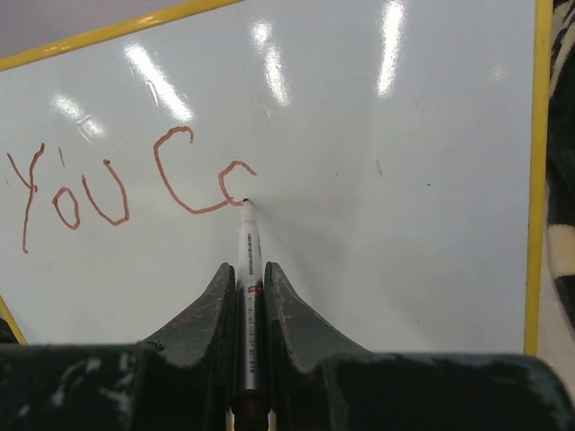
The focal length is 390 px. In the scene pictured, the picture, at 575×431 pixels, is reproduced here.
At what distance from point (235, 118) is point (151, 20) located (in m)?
0.061

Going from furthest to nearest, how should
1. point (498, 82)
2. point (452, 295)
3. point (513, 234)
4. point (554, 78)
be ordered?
1. point (554, 78)
2. point (452, 295)
3. point (513, 234)
4. point (498, 82)

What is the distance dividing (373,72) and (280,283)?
11.3 cm

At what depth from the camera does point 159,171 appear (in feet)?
0.699

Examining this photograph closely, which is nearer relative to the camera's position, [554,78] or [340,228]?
[340,228]

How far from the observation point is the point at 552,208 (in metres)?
0.338

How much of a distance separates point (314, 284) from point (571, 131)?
0.261 meters

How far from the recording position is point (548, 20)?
16.4cm

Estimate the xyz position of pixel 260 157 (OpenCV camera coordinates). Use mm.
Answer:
(-15, -30, 204)

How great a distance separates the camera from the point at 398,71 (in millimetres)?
179

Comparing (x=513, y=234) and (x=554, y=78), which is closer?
(x=513, y=234)

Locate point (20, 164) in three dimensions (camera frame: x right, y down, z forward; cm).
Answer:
(-16.0, -3.0, 22.1)

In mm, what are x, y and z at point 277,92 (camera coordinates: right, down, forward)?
(-5, -59, 189)

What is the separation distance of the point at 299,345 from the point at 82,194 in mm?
198

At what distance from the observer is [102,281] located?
0.250 m

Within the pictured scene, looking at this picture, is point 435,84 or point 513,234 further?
point 513,234

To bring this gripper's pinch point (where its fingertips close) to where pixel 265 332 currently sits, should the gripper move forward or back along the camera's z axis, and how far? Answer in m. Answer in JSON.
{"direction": "back", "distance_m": 0.045}

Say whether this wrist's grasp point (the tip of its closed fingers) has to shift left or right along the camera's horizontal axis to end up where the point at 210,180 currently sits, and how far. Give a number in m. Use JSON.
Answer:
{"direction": "left", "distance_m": 0.030}

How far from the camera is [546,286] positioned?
0.315m

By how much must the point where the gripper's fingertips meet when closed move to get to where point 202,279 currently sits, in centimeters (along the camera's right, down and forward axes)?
(-4.0, 1.9, 9.2)

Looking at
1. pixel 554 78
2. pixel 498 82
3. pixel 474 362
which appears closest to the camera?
pixel 474 362

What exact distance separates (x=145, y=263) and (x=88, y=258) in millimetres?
40

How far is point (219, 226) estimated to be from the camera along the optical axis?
224 mm

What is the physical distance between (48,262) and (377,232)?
0.212 m

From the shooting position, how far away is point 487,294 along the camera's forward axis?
0.226 m

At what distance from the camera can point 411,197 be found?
0.204 m

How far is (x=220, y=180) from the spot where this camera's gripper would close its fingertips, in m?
0.079
